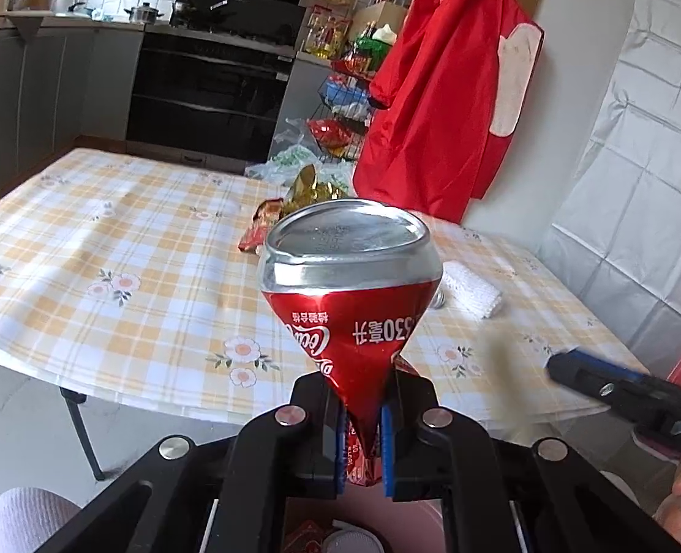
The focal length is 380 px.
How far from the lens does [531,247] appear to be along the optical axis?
1032 millimetres

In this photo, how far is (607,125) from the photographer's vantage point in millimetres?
797

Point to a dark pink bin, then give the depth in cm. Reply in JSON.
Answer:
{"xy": [419, 510], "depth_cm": 39.8}

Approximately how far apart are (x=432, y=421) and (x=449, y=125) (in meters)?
0.82

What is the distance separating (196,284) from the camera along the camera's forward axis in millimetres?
451

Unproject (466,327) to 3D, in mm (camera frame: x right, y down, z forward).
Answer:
(192, 80, 551)

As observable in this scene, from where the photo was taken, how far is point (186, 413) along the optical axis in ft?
1.00

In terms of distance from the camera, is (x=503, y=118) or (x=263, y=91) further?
(x=263, y=91)

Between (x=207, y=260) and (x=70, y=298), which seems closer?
(x=70, y=298)

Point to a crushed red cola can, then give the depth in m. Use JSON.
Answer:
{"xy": [346, 281], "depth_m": 0.084}

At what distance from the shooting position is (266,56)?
179.3cm

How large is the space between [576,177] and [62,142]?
2360 mm

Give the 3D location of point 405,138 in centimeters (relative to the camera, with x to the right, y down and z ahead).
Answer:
(14.3, -30.7, 79.2)

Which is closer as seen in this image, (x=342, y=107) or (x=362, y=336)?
(x=362, y=336)

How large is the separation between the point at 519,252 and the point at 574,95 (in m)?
0.47

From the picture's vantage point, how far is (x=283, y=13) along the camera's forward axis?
78.92 inches

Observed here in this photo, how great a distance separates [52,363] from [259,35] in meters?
2.43

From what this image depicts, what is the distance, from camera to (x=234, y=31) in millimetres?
1963

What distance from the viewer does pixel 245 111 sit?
1.96 metres
